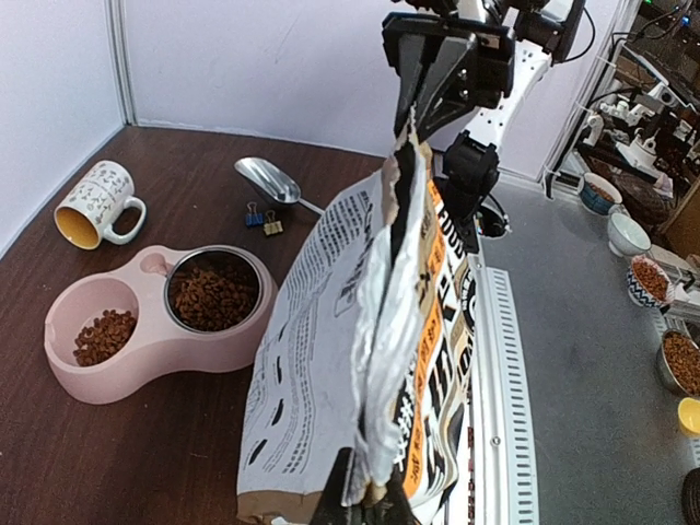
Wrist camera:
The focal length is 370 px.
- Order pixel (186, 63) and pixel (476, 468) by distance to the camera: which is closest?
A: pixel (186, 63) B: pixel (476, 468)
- B
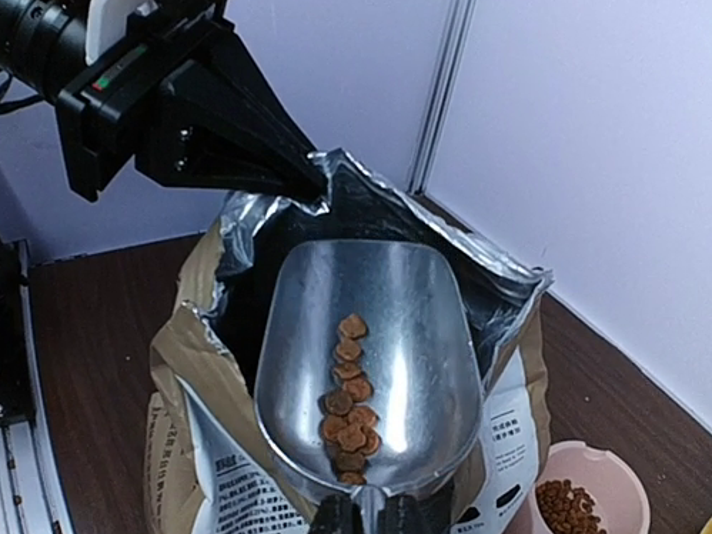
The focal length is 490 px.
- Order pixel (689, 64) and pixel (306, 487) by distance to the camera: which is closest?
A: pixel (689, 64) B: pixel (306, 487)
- B
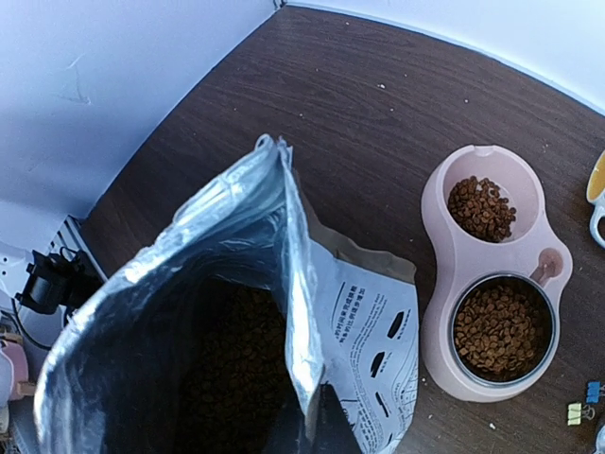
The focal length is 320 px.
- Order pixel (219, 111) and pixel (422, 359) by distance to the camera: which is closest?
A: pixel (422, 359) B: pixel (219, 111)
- A
